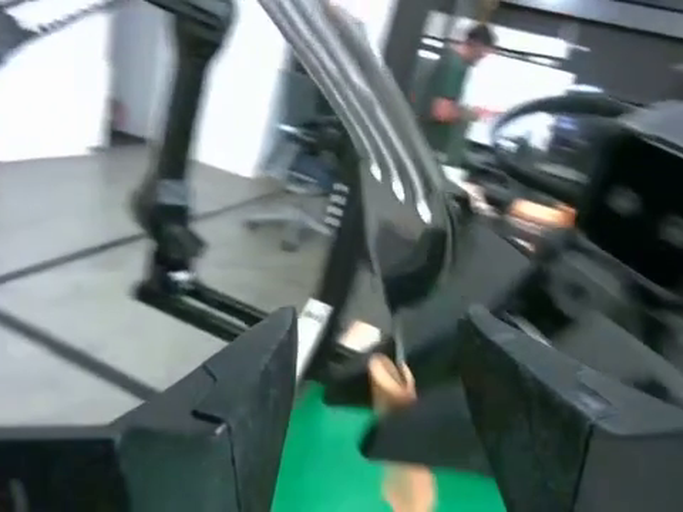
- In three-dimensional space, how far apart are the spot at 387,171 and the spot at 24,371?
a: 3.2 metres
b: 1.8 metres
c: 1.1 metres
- b: 1.8 metres
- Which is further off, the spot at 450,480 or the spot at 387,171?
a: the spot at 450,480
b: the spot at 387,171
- a: the spot at 450,480
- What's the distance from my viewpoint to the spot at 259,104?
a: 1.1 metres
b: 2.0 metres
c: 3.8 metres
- c: 3.8 metres
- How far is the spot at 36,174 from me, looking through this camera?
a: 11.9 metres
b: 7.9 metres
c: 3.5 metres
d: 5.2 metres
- c: 3.5 metres
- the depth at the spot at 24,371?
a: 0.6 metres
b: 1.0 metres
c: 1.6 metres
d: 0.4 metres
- c: 1.6 metres
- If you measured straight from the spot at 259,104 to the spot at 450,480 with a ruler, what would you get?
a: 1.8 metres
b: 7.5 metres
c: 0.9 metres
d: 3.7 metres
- d: 3.7 metres
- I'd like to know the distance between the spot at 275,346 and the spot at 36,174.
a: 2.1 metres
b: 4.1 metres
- b: 4.1 metres
